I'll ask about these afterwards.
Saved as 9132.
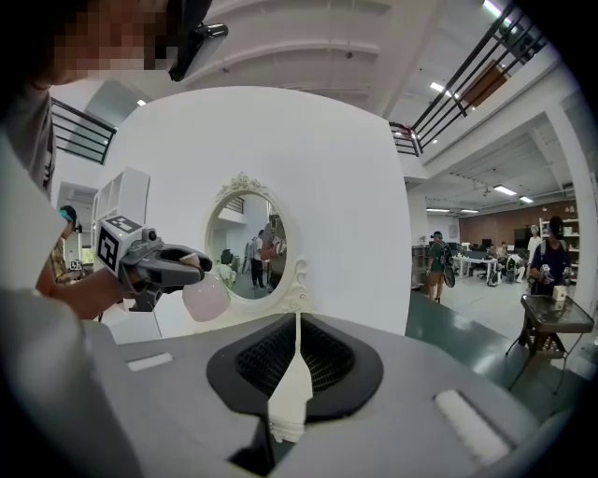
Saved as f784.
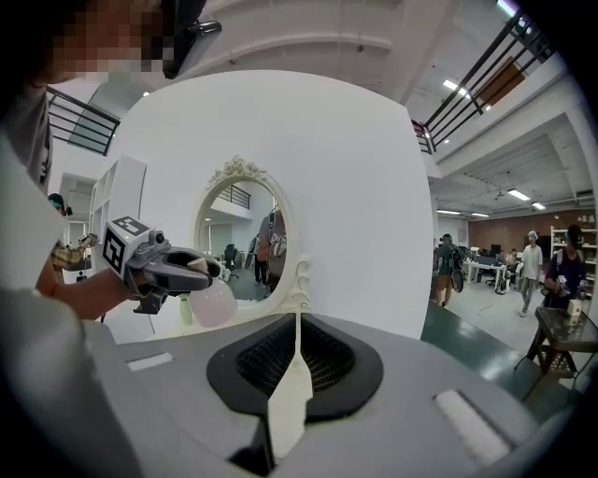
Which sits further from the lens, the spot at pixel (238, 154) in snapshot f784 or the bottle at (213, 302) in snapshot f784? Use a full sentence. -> Between the bottle at (213, 302) in snapshot f784 and the spot at pixel (238, 154) in snapshot f784, the greater distance from the camera belongs to the spot at pixel (238, 154) in snapshot f784.
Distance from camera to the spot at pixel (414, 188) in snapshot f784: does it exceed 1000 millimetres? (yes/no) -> no
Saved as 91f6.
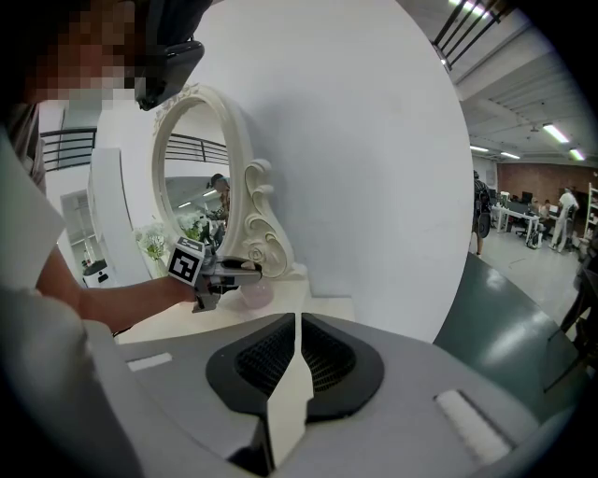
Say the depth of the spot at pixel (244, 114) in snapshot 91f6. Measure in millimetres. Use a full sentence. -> Measured from the camera, the spot at pixel (244, 114) in snapshot 91f6 is 288 millimetres away.
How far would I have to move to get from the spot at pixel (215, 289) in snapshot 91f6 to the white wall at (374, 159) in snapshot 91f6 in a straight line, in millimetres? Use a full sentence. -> As the crow flies, the spot at pixel (215, 289) in snapshot 91f6 to the white wall at (374, 159) in snapshot 91f6 is 455 millimetres.
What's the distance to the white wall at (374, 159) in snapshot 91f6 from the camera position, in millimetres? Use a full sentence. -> The white wall at (374, 159) in snapshot 91f6 has a depth from the camera of 283 millimetres.
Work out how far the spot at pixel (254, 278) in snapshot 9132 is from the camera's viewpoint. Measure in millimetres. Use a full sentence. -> The camera sees the spot at pixel (254, 278) in snapshot 9132 at a depth of 729 millimetres.
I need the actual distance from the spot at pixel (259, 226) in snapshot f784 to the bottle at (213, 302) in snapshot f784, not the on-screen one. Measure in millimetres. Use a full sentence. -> Measured in 3D, the distance from the spot at pixel (259, 226) in snapshot f784 to the bottle at (213, 302) in snapshot f784 is 447 millimetres.
